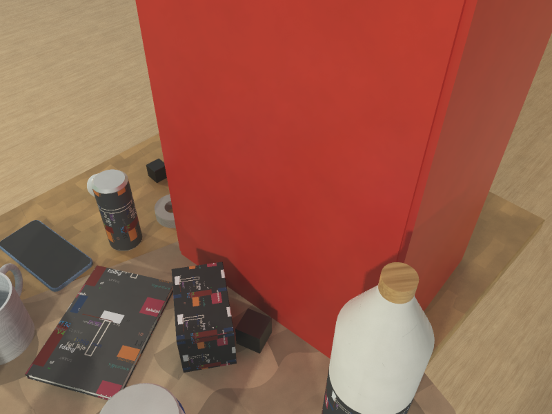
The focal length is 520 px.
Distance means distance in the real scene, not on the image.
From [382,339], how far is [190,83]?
337mm

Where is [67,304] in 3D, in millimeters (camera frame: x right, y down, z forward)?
(-306, 144, 767)

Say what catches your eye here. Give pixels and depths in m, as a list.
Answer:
- mug (13, 317): 0.674 m
- cube (253, 330): 0.696 m
- book (102, 333): 0.719 m
- box (203, 317): 0.662 m

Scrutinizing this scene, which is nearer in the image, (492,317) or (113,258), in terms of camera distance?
(113,258)

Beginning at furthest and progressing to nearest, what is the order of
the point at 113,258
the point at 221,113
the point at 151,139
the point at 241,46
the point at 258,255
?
the point at 151,139
the point at 113,258
the point at 258,255
the point at 221,113
the point at 241,46

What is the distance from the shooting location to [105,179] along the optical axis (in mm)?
768

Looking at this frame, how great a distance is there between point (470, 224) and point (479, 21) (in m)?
0.437

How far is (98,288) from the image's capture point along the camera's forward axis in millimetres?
774

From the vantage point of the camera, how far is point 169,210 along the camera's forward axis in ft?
2.993

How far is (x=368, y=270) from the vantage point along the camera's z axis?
549 millimetres

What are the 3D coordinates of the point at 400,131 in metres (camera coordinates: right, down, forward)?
(0.101, -0.061, 0.423)

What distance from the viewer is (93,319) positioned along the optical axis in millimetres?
736

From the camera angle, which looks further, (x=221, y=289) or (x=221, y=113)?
(x=221, y=289)

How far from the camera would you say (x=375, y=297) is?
43.3 cm

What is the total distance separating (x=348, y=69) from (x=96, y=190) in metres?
0.468

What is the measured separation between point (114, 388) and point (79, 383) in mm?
46

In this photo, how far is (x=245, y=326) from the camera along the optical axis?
27.61 inches

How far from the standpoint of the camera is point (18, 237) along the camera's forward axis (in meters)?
0.852
